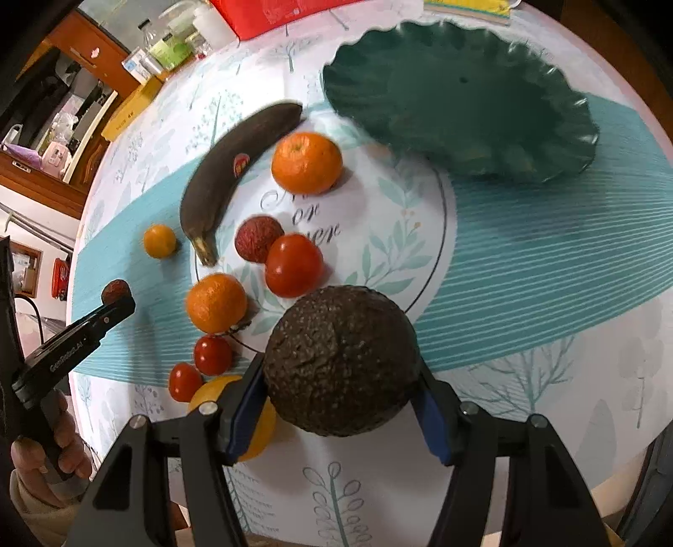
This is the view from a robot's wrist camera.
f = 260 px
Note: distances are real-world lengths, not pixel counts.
(1) The spot at pixel (x=402, y=402) is how far from the spot at pixel (x=340, y=216)? Tell me briefly.
Solution: I get 11.8 centimeters.
(2) Could you tell me how far apart the spot at pixel (x=303, y=134) and the spot at pixel (x=473, y=211) really are? Tell me briefly.
Solution: The distance is about 11.7 centimeters.
(3) The spot at pixel (x=289, y=277) and the spot at pixel (x=340, y=216): which is further from the camera? Tell me briefly.
Solution: Looks like the spot at pixel (x=340, y=216).
(4) is the camera less than 10 centimeters away from the spot at pixel (x=359, y=413)
Solution: Yep
(5) Which object lies further away from the lens, the spot at pixel (x=276, y=373) or the spot at pixel (x=303, y=134)? Tell me briefly.
Solution: Farther: the spot at pixel (x=303, y=134)
(6) Estimate depth: the spot at pixel (x=402, y=402). Tell me briefly.
Solution: 8.4 centimeters.
(7) Length of the straight line joining the spot at pixel (x=289, y=277) and the spot at pixel (x=359, y=413)? Tell me briefly.
Solution: About 8.1 centimeters.
